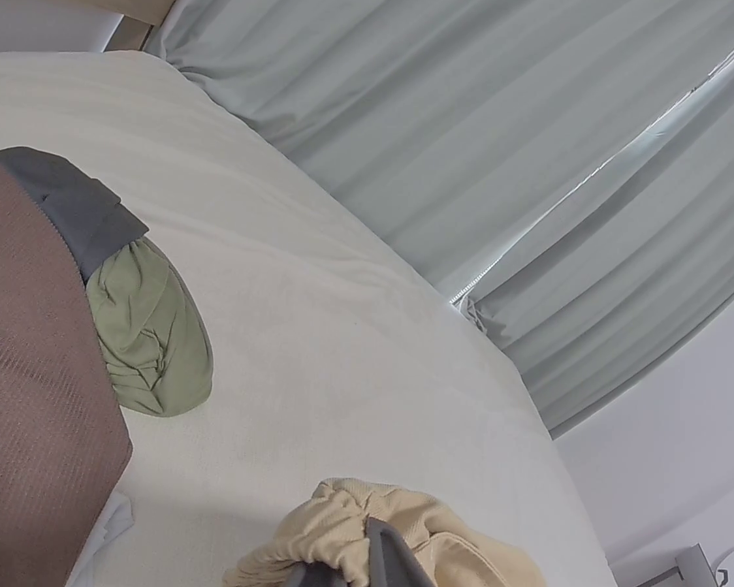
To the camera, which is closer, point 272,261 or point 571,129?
point 272,261

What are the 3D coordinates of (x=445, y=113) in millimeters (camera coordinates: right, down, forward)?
(254, -585, 1041)

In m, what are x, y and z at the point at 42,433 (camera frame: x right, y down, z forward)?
(-0.149, 0.058, 0.106)

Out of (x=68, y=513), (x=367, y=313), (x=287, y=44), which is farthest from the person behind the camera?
(x=287, y=44)

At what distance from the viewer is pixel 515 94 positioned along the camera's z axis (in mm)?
1005

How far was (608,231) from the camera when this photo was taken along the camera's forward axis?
124.3cm

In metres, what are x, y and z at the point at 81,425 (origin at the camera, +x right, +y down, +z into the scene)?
(-0.147, 0.062, 0.130)

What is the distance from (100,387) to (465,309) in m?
1.407

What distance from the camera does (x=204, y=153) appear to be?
1.873ft

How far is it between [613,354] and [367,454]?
1.873m

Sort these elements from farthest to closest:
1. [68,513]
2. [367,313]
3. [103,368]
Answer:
[367,313] → [103,368] → [68,513]

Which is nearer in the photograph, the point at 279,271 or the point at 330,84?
the point at 279,271

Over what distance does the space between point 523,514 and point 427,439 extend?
0.287 meters

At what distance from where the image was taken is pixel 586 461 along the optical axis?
1.702 metres

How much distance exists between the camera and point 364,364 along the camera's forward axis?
46.3 centimetres

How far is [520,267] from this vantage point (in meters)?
1.360

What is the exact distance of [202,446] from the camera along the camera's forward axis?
0.206 m

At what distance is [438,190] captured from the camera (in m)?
1.179

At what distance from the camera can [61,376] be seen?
132 millimetres

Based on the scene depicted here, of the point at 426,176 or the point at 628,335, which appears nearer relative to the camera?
the point at 426,176

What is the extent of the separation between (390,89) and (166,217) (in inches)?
35.77

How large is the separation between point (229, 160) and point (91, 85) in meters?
0.296

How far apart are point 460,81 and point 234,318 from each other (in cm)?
105.1
